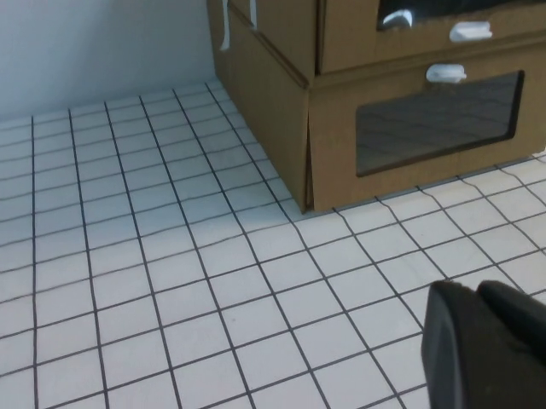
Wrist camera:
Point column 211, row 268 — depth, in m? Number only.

0.461

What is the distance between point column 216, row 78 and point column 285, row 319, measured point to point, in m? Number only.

0.443

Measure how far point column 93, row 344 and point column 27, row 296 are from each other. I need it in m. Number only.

0.087

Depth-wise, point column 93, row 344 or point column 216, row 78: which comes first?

point column 93, row 344

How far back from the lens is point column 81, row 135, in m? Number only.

0.644

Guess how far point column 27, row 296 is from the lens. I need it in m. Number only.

0.446

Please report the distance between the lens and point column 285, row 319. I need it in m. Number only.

0.415

